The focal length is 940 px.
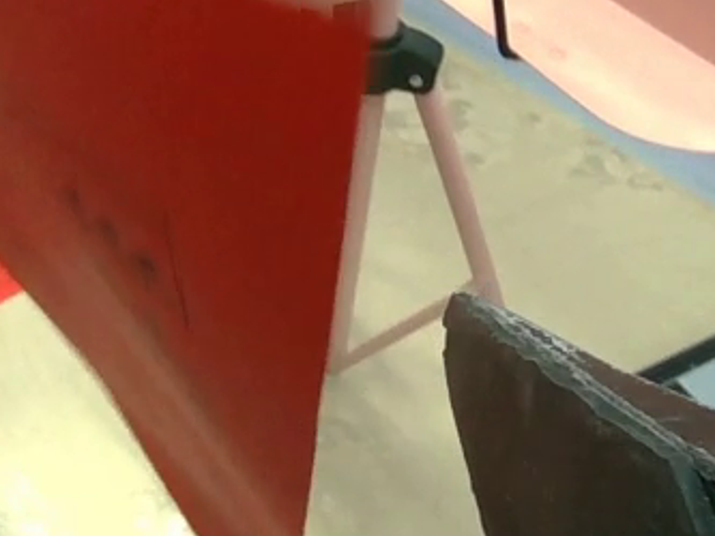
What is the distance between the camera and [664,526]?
91 mm

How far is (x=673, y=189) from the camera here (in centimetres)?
83.7

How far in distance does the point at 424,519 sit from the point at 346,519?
0.049 m

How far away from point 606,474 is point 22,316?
0.649 m

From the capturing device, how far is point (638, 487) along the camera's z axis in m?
0.095

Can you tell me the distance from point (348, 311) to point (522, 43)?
0.474 m

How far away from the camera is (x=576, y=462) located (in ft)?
0.355

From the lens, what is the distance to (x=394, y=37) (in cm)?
44.3

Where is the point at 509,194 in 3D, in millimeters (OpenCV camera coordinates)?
(123, -63, 817)

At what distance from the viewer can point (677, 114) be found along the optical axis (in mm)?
246

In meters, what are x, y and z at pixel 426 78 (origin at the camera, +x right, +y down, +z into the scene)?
(0.031, -0.091, 0.453)

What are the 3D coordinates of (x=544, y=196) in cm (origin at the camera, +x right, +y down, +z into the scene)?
(15.1, -6.1, 81.8)

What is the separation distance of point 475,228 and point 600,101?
289 mm

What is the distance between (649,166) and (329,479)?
0.410m

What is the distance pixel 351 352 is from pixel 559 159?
27.9 centimetres

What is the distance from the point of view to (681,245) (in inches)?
31.41

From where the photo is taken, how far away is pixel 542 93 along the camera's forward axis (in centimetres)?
90.1

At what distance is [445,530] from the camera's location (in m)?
0.627
